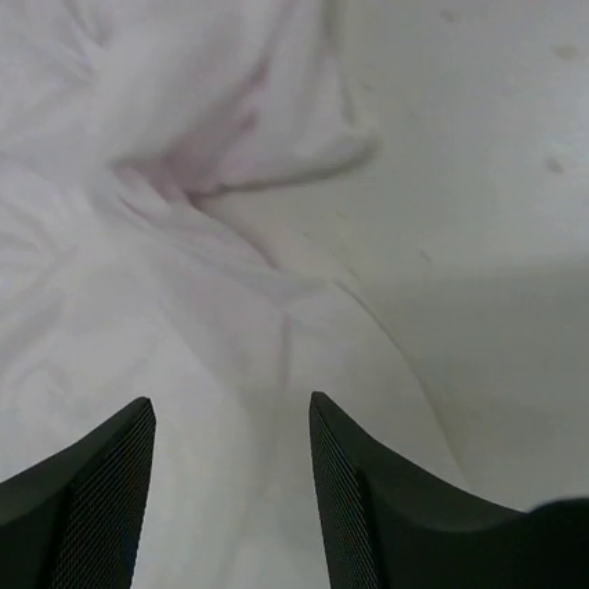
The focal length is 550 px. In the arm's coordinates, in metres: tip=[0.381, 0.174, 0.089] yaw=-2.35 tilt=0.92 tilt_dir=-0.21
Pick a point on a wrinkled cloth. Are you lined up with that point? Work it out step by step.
Wrinkled cloth: pixel (150, 248)
Going straight down, the gripper lands at: (336, 367)
Error right in the picture ≈ -0.085 m
Error up in the picture ≈ 0.046 m
Picture right, in the arm's axes = (cos(yaw), sin(yaw)) = (cos(-2.35), sin(-2.35)) = (-0.703, -0.711)
Picture up, in the arm's axes = (-sin(yaw), cos(yaw)) = (0.711, -0.703)
Move = error right × picture right + error up × picture up = -0.085 × (-0.703, -0.711) + 0.046 × (0.711, -0.703) = (0.092, 0.028) m
Target = tip + move = (0.381, 0.174) + (0.092, 0.028) = (0.473, 0.202) m
Distance to move = √(0.092² + 0.028²) = 0.096 m
Lined up (within 0.02 m)? 0.096 ≥ 0.02, so no
